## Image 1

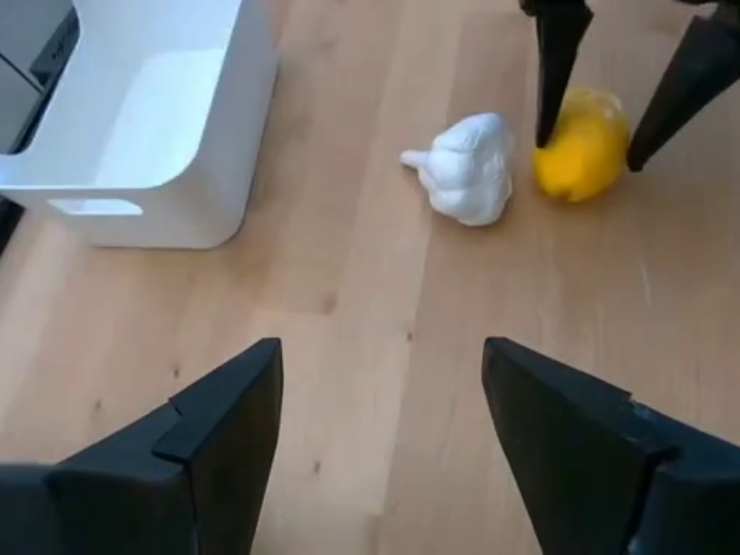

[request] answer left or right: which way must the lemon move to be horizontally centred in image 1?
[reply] left
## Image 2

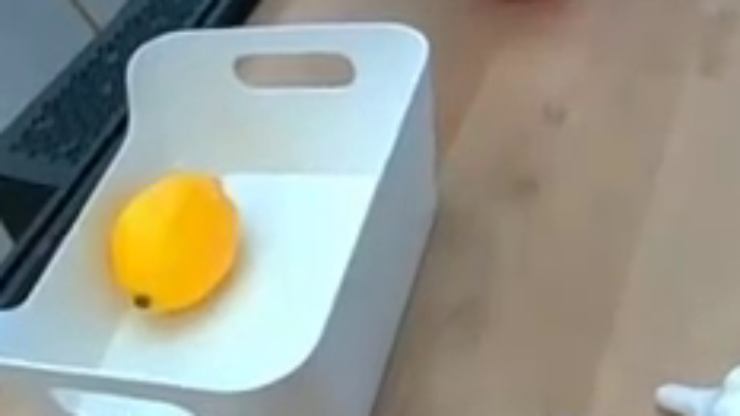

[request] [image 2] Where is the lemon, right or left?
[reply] left
